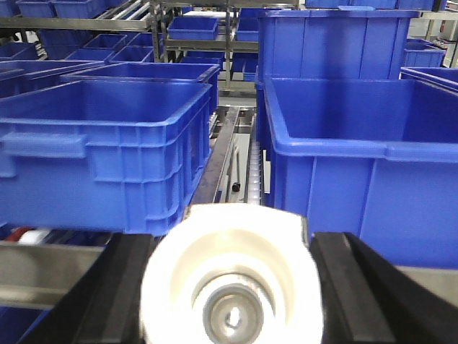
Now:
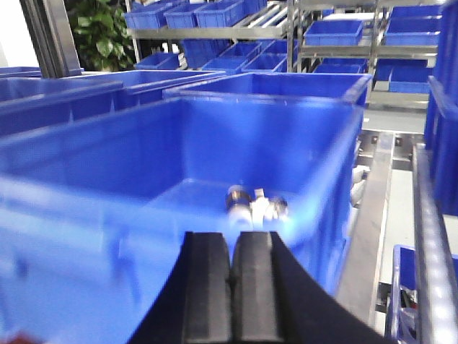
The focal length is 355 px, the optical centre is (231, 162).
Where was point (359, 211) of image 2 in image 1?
[213, 156]
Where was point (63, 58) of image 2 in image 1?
out of view
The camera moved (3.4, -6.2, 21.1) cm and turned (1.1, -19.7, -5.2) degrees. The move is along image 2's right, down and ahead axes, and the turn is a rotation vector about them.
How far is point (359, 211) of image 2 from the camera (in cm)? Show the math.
Same point in image 1: (213, 156)
Lens distortion: small
With the camera's turn undone = (213, 156) rotated by (-1.1, 19.7, 5.2) degrees = (338, 167)
Parallax in y = 167 - 211 = -44 px
Pixels from centre = 167 - 162 = 5 px
Depth = (focal length * move down - pixels from centre * move ahead) / parallax = (355 * (-6.2) - 5 * 21.1) / (-44) = (-2201 - 105.5) / (-44) = -2306.5 / (-44) = 52.4 cm
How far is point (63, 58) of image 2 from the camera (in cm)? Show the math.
Same point in image 1: out of view, so can't triangulate
Depth by eye ~ 100.2 cm
